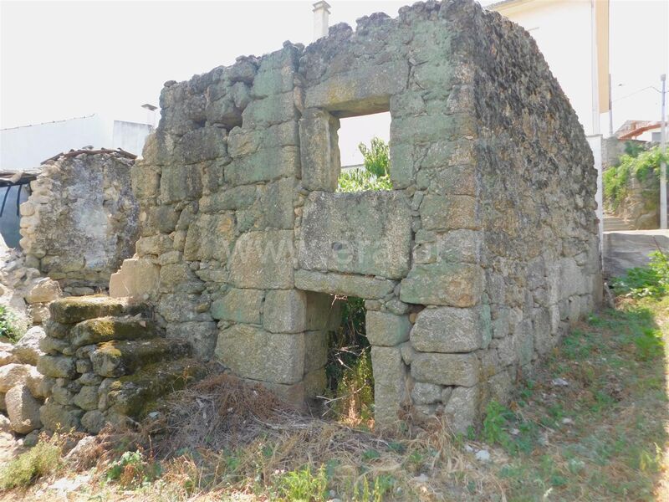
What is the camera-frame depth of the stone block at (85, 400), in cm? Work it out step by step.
Opposite edges: (73, 399), (98, 399)
Real size across the line of sight ~ 20.3 cm
Size in pixels = 98 - 73 = 25 px
Focal length ~ 560 px
Distance from the camera = focal length * real size / size in pixels = 560 * 20.3 / 25 = 454.7 cm
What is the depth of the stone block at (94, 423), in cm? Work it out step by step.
Opposite edges: (80, 421), (105, 421)
Real size across the line of sight ~ 19.2 cm
Size in pixels = 105 - 80 = 25 px
Distance from the camera = focal length * real size / size in pixels = 560 * 19.2 / 25 = 430.1 cm
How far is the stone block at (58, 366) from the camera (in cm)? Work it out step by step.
Opposite edges: (36, 365), (75, 367)
Real size across the line of sight ~ 32.8 cm
Size in pixels = sqrt((75 - 36)**2 + (367 - 365)**2) = 39 px
Distance from the camera = focal length * real size / size in pixels = 560 * 32.8 / 39 = 471.0 cm
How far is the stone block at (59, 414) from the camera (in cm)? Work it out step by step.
Opposite edges: (39, 414), (83, 414)
Real size across the line of sight ~ 35.5 cm
Size in pixels = 83 - 39 = 44 px
Distance from the camera = focal length * real size / size in pixels = 560 * 35.5 / 44 = 451.8 cm
